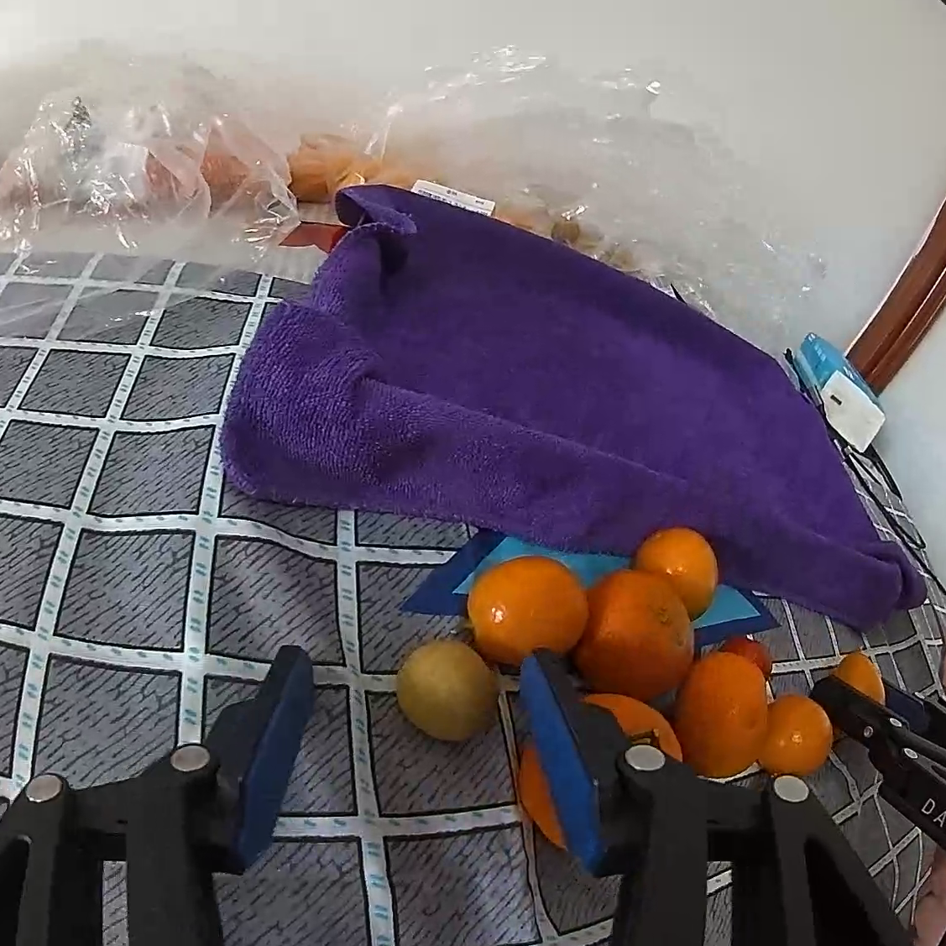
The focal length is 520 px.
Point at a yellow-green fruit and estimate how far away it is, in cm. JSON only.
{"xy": [448, 690], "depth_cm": 11.6}
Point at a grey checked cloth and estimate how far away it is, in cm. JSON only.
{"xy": [6, 533], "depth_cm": 11.3}
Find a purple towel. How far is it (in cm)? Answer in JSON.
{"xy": [509, 382], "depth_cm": 21.8}
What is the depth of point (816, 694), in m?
0.17
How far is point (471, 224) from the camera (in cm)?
26.5
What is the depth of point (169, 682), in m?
0.11
